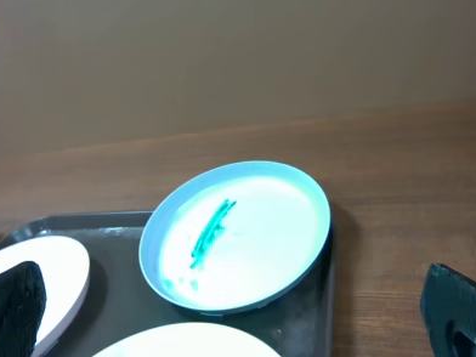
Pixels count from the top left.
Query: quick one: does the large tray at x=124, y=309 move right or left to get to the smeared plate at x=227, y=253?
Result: Right.
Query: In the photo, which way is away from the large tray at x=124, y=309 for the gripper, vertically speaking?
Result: Up.
